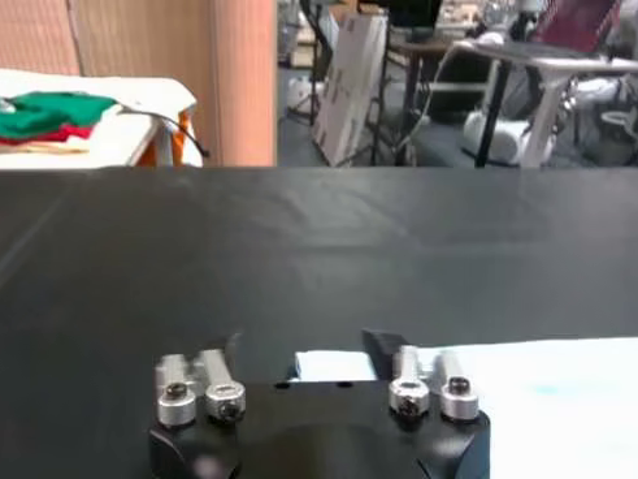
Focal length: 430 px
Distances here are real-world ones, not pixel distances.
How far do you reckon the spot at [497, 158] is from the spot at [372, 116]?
Just about 38.9 inches.

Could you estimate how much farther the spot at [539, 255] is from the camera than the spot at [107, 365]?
5.6 inches, approximately.

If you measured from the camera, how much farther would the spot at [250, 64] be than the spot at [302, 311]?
The spot at [250, 64] sits 44.5 inches further back.

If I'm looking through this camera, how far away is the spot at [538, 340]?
It's about 12.0 inches away.

